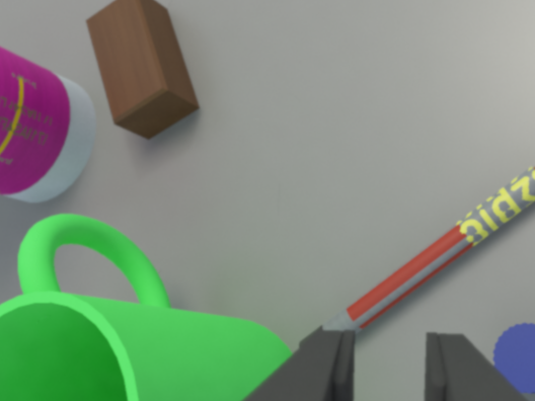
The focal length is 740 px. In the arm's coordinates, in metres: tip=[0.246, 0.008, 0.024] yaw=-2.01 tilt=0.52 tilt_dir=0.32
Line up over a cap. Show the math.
Cap: at (531, 357)
Spot straight below the gripper: (512, 377)
Offset right in the picture ≈ 0.005 m
Offset up in the picture ≈ 0.006 m
Picture right, in the arm's axes = (cos(yaw), sin(yaw)) = (cos(-2.01), sin(-2.01)) = (-0.425, -0.905)
Picture up, in the arm's axes = (-sin(yaw), cos(yaw)) = (0.905, -0.425)
Move = offset right × picture right + offset up × picture up = 0.005 × (-0.425, -0.905) + 0.006 × (0.905, -0.425) = (0.003, -0.007) m
New position = tip + move = (0.246, 0.008) + (0.003, -0.007) = (0.249, 0.001) m
Length of the move = √(0.003² + (-0.007)²) = 0.008 m
Lined up before moving (within 0.02 m)? 0.008 < 0.02, so yes
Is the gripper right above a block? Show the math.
Block: at (141, 65)
Spot straight below the gripper: (512, 377)
Offset right in the picture ≈ -0.144 m
Offset up in the picture ≈ 0.117 m
Picture right, in the arm's axes = (cos(yaw), sin(yaw)) = (cos(-2.01), sin(-2.01)) = (-0.425, -0.905)
Picture up, in the arm's axes = (-sin(yaw), cos(yaw)) = (0.905, -0.425)
Move = offset right × picture right + offset up × picture up = -0.144 × (-0.425, -0.905) + 0.117 × (0.905, -0.425) = (0.167, 0.081) m
New position = tip + move = (0.246, 0.008) + (0.167, 0.081) = (0.413, 0.089) m
Length of the move = √(0.167² + 0.081²) = 0.186 m
Lined up (within 0.02 m)? 0.186 ≥ 0.02, so no
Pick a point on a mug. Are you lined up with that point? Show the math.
Mug: at (74, 369)
Spot straight below the gripper: (512, 377)
Offset right in the picture ≈ -0.139 m
Offset up in the picture ≈ -0.001 m
Picture right, in the arm's axes = (cos(yaw), sin(yaw)) = (cos(-2.01), sin(-2.01)) = (-0.425, -0.905)
Picture up, in the arm's axes = (-sin(yaw), cos(yaw)) = (0.905, -0.425)
Move = offset right × picture right + offset up × picture up = -0.139 × (-0.425, -0.905) + (-0.001) × (0.905, -0.425) = (0.058, 0.126) m
New position = tip + move = (0.246, 0.008) + (0.058, 0.126) = (0.304, 0.134) m
Length of the move = √(0.058² + 0.126²) = 0.139 m
Lined up (within 0.02 m)? 0.139 ≥ 0.02, so no
